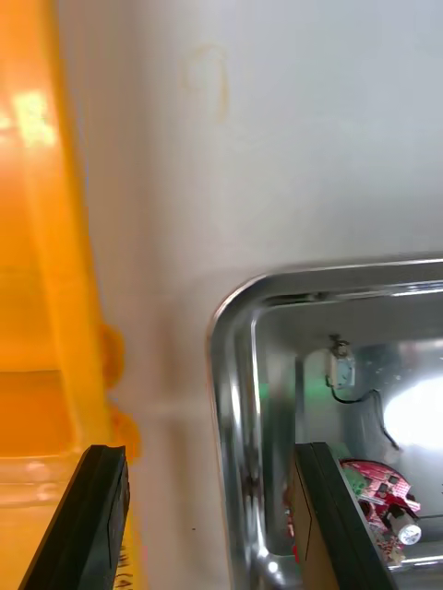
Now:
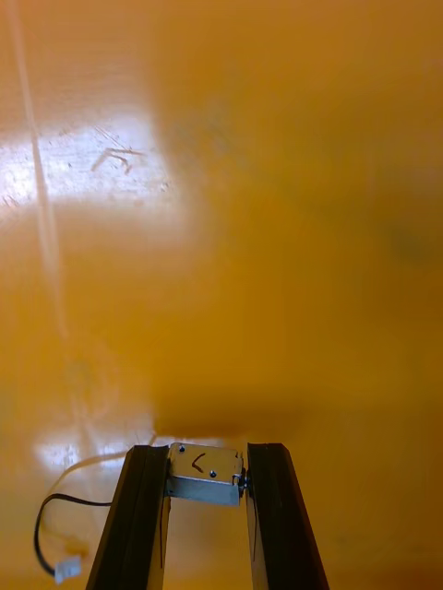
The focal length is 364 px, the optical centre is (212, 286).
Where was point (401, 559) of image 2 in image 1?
[0, 281]
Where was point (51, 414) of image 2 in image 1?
out of view
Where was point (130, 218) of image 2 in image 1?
out of view
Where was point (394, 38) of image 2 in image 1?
out of view
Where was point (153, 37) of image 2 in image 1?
out of view
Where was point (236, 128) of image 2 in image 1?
out of view
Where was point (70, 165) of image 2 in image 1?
out of view
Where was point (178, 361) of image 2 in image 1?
out of view
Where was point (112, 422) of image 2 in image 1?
out of view
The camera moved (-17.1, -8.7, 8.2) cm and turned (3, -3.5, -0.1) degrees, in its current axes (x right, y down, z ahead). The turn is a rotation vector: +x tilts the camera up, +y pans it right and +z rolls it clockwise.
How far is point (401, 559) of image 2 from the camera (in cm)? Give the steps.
In image 1: (0, 281)
Lens distortion: too large to triangulate
Depth by eye ~ 12.4 cm
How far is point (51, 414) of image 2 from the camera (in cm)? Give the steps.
In image 1: out of view, so can't triangulate
Depth by eye ~ 11.3 cm
